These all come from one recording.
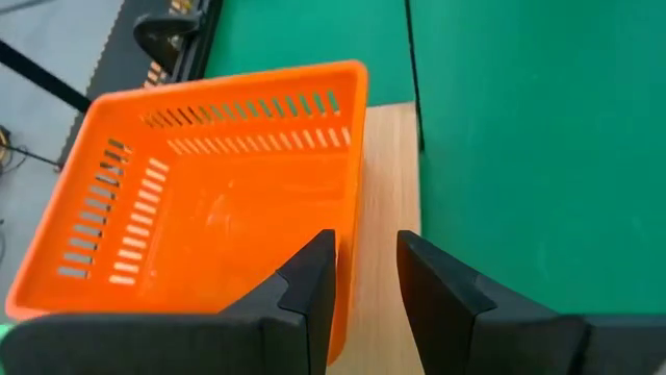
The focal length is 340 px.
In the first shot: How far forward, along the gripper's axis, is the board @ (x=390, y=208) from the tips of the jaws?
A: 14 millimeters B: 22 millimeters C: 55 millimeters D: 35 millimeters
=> C
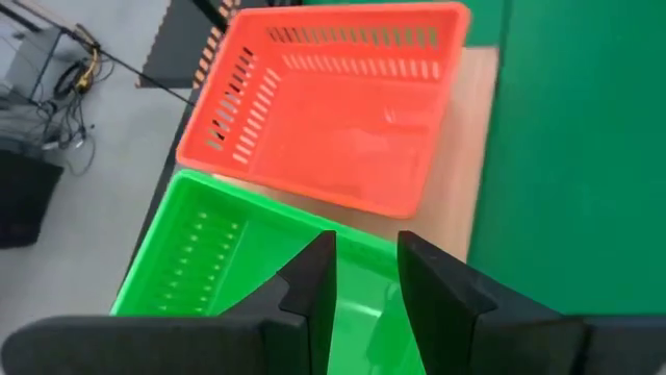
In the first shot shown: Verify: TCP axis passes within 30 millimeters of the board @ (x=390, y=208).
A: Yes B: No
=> A
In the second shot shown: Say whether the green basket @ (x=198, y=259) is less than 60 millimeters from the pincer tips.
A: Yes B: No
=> B
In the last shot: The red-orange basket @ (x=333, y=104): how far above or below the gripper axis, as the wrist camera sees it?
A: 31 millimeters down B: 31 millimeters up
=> B
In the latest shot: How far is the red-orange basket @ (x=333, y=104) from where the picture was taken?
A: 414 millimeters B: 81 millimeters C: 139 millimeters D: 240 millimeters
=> D
